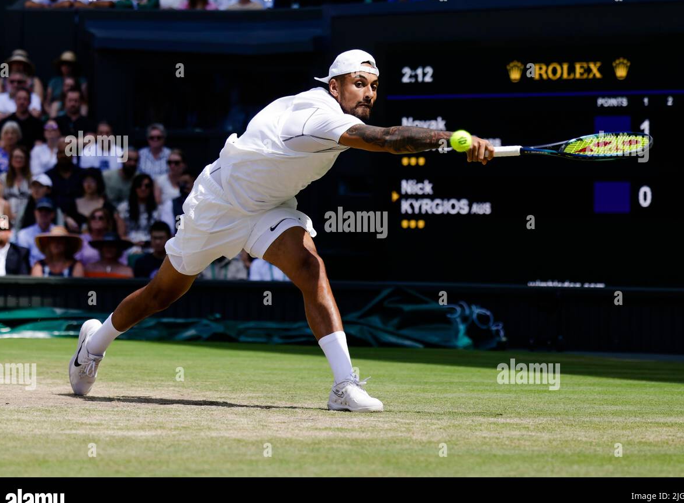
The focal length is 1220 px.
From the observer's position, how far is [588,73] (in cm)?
1251

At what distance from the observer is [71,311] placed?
13129 mm

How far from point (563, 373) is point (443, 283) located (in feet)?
9.93

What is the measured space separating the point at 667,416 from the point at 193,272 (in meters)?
2.73

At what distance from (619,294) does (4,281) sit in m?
6.44

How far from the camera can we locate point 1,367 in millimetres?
8960

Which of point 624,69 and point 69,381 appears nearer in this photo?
point 69,381

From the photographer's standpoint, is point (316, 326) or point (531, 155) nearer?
point (316, 326)

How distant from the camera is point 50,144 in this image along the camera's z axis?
15.2 meters

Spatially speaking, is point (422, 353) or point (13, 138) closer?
point (422, 353)

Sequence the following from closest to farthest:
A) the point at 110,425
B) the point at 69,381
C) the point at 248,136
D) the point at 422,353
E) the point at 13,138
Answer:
1. the point at 110,425
2. the point at 248,136
3. the point at 69,381
4. the point at 422,353
5. the point at 13,138

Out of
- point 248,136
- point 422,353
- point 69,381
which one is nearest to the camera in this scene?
point 248,136

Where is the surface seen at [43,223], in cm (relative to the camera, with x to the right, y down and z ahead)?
(-343, -32, 1407)

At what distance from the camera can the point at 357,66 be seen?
22.0 ft

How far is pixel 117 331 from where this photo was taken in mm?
7184

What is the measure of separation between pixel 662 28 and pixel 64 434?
342 inches

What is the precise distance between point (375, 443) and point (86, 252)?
9.26 meters

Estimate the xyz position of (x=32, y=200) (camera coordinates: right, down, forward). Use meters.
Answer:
(-3.66, -0.61, 14.50)

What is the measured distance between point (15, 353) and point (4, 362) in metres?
1.14

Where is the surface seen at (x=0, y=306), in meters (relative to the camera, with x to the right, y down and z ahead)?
(-3.66, 0.59, 13.17)

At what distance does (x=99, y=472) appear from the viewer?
174 inches

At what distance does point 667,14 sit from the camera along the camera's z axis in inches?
480

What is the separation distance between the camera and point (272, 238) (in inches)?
262
